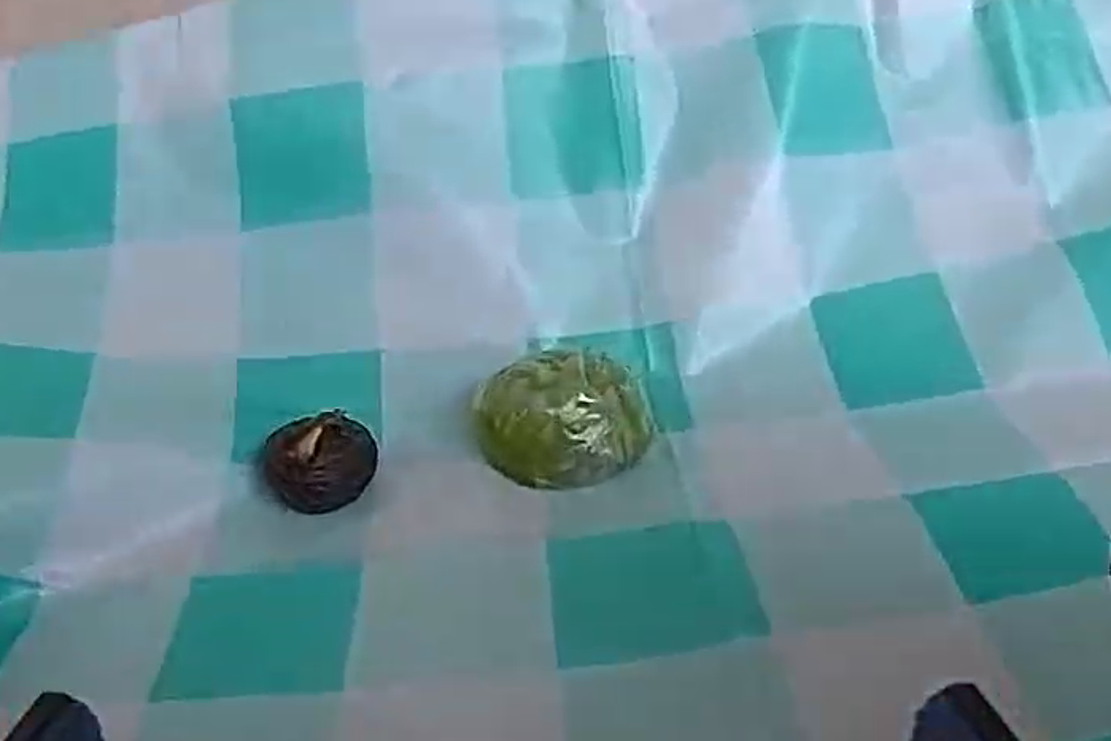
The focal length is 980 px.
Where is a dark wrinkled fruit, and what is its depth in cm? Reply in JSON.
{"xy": [318, 460], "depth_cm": 32.3}
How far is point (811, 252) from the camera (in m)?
0.377
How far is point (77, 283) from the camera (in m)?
0.379
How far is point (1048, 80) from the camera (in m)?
0.369
